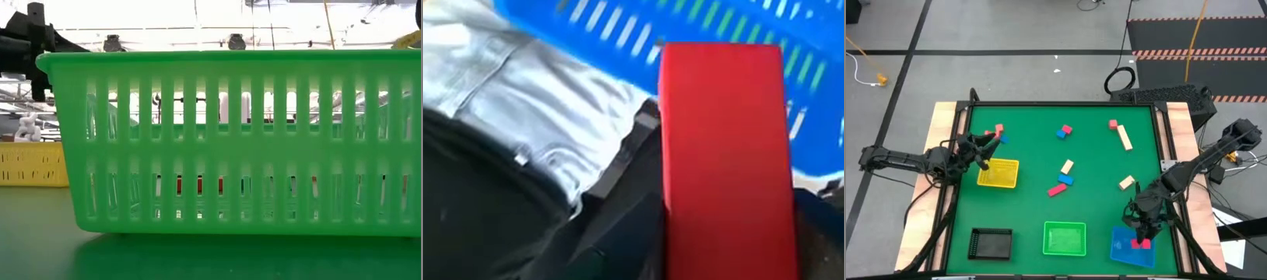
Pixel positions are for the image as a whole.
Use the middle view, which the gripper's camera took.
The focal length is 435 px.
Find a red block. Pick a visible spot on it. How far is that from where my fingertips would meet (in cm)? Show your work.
Where the fingertips would meet: pixel (720, 210), depth ≈ 10.9 cm
Red block: pixel (726, 187), depth ≈ 9.4 cm
Ahead = object depth − fingertip depth = 9.4 − 10.9 = -1.5 cm
Right of the fingertips ≈ 0.0 cm
Down from the fingertips ≈ -0.8 cm
Distance = √(ahead² + right² + down²) = √((-1.5)² + 0.0² + (-0.8)²) = 1.7 cm
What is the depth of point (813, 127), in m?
0.192
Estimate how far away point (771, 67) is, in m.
0.101
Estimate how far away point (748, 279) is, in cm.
9.0
